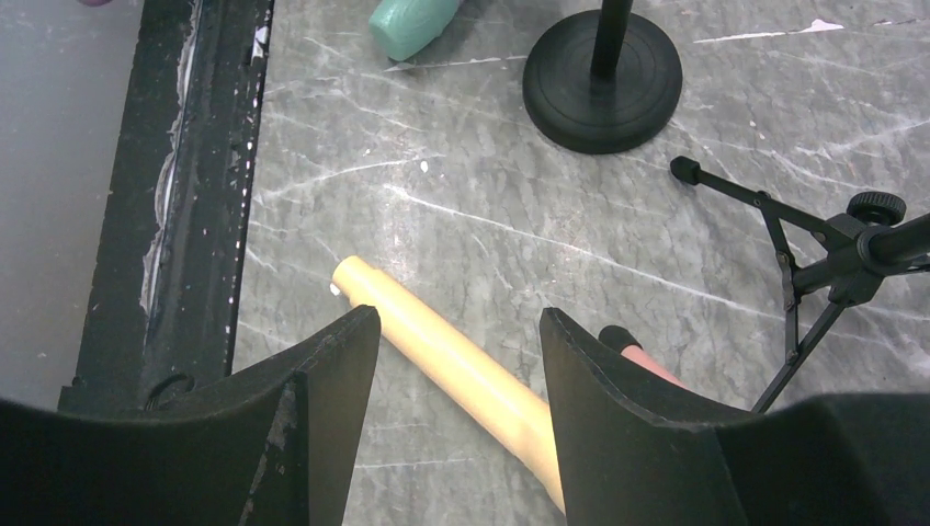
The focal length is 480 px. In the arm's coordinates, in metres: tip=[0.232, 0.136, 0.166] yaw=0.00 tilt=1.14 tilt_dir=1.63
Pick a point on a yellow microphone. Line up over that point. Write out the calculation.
Yellow microphone: at (455, 367)
Going straight down, the gripper lands at: (499, 355)
Error right in the picture: about -0.023 m
Error up in the picture: about -0.009 m
Picture right, in the arm's axes = (cos(yaw), sin(yaw)) = (cos(0.00), sin(0.00)) = (1.000, 0.000)
Picture up, in the arm's axes = (-sin(yaw), cos(yaw)) = (0.000, 1.000)
Move = error right * picture right + error up * picture up = -0.023 * (1.000, 0.000) + (-0.009) * (0.000, 1.000) = (-0.023, -0.009) m
Target = tip + move = (0.232, 0.136) + (-0.023, -0.009) = (0.209, 0.127) m
Distance to move = sqrt((-0.023)^2 + (-0.009)^2) = 0.025 m
Lined up to begin with (within 0.02 m)? 0.025 >= 0.02, so no
